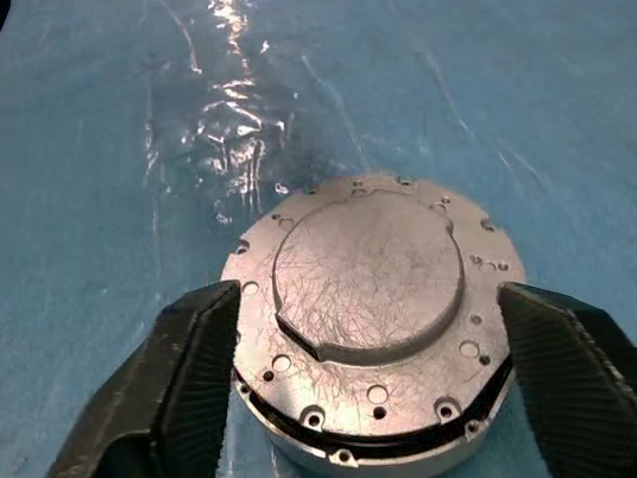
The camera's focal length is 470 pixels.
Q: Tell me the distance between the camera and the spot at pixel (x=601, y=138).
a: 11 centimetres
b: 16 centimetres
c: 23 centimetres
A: c
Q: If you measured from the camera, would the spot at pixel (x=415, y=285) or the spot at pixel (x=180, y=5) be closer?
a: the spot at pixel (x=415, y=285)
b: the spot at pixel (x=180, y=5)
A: a
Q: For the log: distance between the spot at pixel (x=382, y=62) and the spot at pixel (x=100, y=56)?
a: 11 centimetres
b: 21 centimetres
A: b
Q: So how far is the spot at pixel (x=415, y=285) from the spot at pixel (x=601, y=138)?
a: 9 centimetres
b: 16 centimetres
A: b
